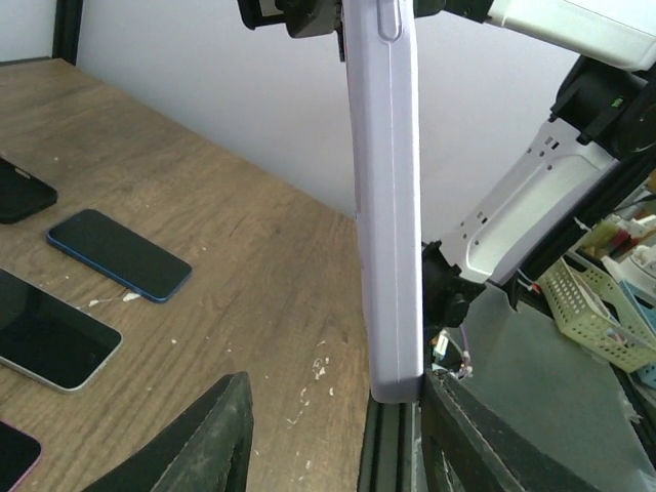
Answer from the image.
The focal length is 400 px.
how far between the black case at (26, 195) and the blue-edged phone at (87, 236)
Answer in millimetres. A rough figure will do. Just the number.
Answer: 86
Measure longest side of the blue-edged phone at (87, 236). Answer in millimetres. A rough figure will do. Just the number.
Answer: 149
